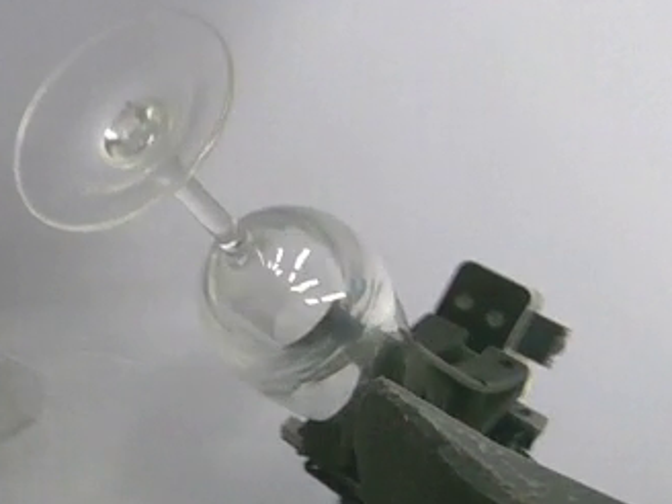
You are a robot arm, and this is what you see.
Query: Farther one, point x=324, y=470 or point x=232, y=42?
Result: point x=232, y=42
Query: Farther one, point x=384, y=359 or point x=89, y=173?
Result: point x=89, y=173
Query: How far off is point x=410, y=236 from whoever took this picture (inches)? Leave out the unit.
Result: 30.3
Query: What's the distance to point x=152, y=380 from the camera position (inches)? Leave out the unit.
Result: 31.5
